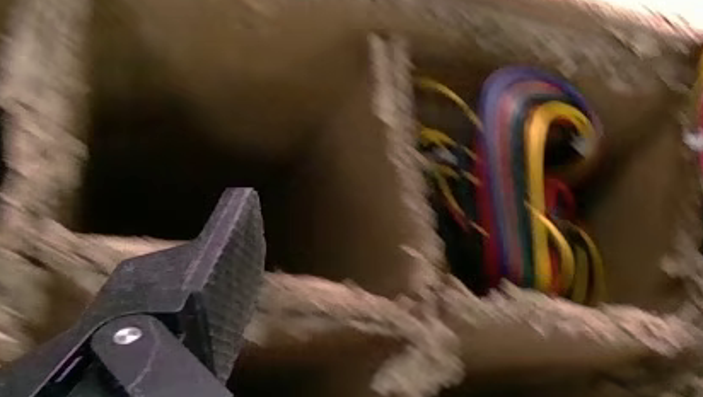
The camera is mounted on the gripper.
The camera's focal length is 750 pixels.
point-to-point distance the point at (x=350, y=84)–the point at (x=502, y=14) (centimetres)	5.4
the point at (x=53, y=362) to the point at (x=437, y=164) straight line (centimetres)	13.4
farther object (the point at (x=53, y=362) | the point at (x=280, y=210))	point at (x=280, y=210)
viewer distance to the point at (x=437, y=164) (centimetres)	21.6
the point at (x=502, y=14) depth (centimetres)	21.2
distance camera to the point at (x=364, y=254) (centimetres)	22.0
